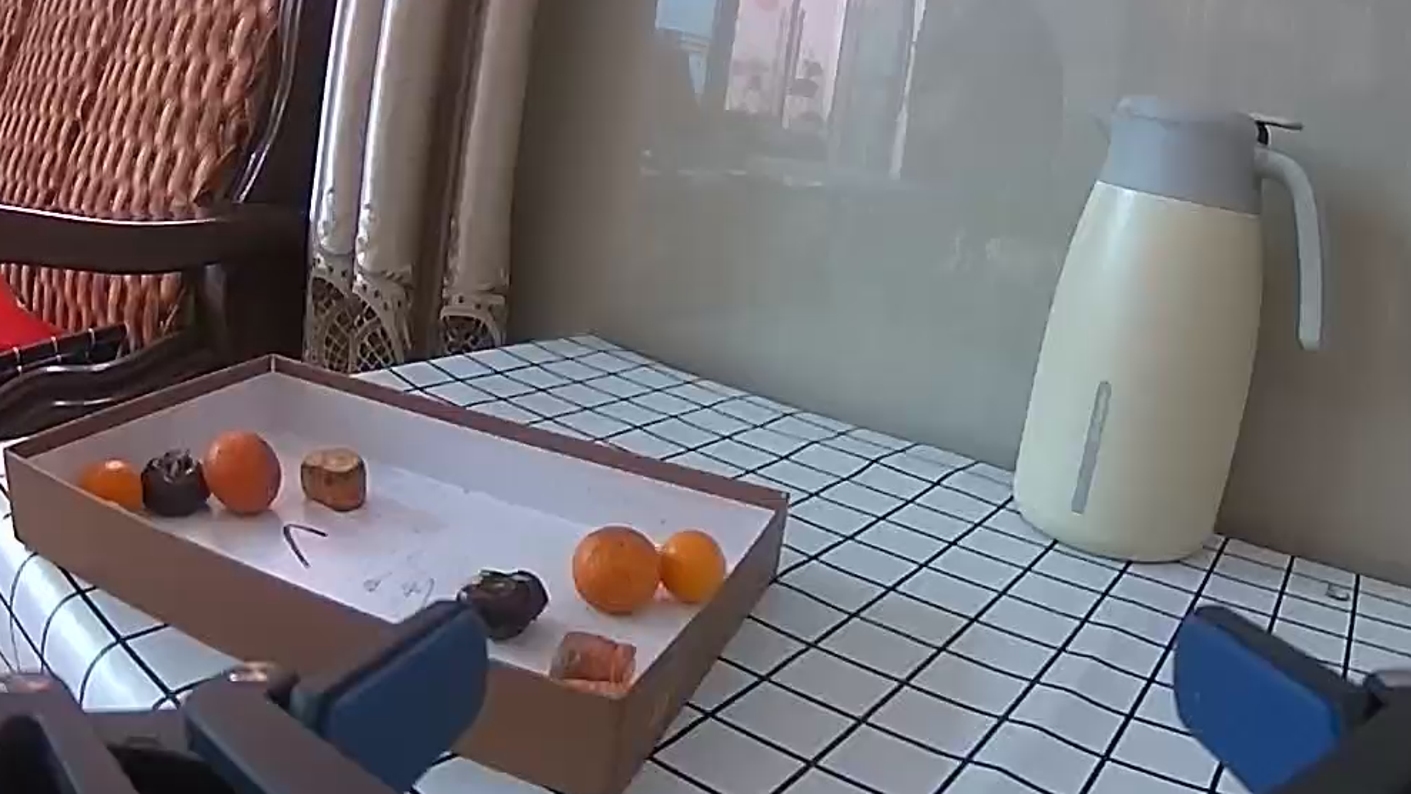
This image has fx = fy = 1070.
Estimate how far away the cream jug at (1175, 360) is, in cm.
62.7
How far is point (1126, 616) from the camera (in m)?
0.547
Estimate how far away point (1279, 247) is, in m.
0.636
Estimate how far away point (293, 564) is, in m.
0.442
